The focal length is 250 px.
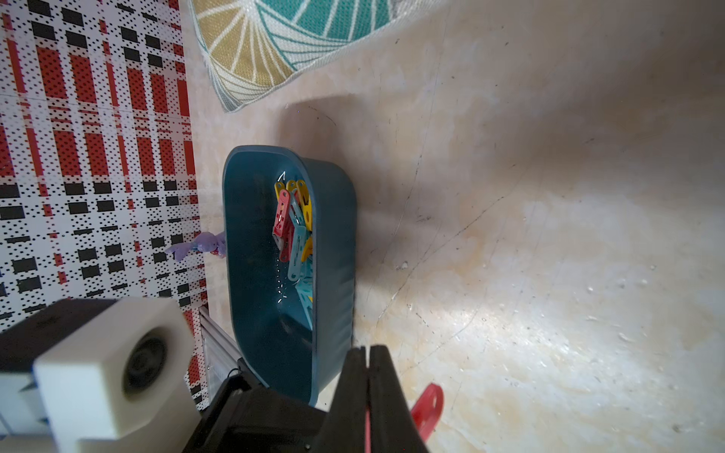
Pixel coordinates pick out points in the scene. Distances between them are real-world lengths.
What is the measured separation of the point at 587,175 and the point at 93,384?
224mm

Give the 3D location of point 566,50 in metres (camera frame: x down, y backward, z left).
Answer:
(-0.089, -0.140, -0.112)

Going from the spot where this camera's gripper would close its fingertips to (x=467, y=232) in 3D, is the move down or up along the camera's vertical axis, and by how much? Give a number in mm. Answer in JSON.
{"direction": "up", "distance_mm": 45}

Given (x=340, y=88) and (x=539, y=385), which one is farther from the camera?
(x=340, y=88)

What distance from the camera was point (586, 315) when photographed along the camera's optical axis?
15.0cm

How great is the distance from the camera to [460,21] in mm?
171

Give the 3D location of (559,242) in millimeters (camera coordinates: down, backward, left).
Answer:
(11, -154, -118)

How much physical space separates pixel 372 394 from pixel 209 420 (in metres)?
0.106

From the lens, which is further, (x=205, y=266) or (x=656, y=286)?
(x=205, y=266)

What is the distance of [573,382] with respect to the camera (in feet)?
0.524

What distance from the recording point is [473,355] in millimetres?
198

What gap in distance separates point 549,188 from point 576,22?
8.3 centimetres

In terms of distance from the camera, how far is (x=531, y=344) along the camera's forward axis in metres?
0.171

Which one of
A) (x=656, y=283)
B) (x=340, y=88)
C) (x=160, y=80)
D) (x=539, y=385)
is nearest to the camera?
(x=656, y=283)

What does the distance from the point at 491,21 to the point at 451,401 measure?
0.266 m

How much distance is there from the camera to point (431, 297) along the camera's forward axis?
8.44 inches

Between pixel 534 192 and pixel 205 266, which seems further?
pixel 205 266

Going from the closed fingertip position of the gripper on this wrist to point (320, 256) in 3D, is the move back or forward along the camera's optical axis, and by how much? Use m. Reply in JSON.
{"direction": "forward", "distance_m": 0.108}

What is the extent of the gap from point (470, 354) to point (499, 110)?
0.169 metres

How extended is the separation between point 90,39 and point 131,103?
0.096 meters

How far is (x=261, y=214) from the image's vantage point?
32.6cm

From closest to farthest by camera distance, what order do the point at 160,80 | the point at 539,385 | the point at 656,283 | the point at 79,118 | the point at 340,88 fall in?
1. the point at 656,283
2. the point at 539,385
3. the point at 340,88
4. the point at 79,118
5. the point at 160,80

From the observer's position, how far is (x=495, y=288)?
18.1 centimetres

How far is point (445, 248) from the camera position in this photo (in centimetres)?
20.0

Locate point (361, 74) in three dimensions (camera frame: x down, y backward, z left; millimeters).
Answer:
(-124, -226, 2)

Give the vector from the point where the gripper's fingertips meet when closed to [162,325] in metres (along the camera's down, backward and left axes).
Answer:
(-0.016, 0.000, 0.080)

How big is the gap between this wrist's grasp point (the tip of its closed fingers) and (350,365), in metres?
0.017
